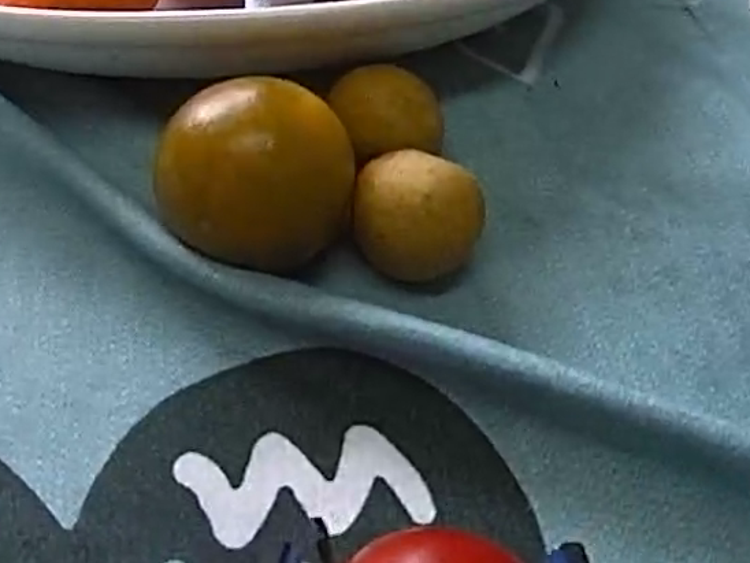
Find the depth of the yellow fruit at column 256, row 158. Use inches.
Answer: 5.7
2 inches of clearance, enough for the yellow fruit at column 256, row 158? (yes/no)
Answer: yes
